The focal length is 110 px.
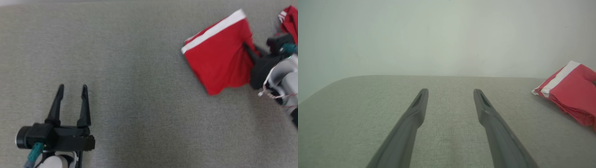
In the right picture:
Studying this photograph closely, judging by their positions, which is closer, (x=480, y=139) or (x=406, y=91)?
(x=480, y=139)

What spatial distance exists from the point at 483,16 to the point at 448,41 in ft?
0.576

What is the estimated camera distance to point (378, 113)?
0.221m

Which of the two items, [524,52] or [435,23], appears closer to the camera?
[435,23]

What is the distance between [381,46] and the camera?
488 mm

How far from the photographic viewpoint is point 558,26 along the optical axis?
497mm

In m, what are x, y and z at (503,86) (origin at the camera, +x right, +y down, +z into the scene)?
(0.168, -0.005, 0.337)

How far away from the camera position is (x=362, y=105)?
24.1 centimetres

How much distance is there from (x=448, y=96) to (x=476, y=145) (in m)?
0.132

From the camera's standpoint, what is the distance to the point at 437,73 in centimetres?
57.3

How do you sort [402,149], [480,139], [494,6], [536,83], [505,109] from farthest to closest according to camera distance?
[494,6] → [536,83] → [505,109] → [480,139] → [402,149]

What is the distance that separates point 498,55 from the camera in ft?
1.813

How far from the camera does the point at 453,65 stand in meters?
0.560

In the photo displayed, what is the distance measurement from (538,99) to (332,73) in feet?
2.786

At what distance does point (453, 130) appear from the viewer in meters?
0.194

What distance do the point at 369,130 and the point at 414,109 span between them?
0.533 ft

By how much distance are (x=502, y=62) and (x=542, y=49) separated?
0.211 m

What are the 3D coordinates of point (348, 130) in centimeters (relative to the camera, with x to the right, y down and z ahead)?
(-17.1, 7.3, 18.6)

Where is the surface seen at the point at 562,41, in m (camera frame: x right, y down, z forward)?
(0.582, -0.239, 0.534)

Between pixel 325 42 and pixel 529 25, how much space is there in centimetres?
90.7

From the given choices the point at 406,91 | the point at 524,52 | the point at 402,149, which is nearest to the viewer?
the point at 402,149

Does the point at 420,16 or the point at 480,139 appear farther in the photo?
the point at 420,16

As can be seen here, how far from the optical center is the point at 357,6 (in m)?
0.407
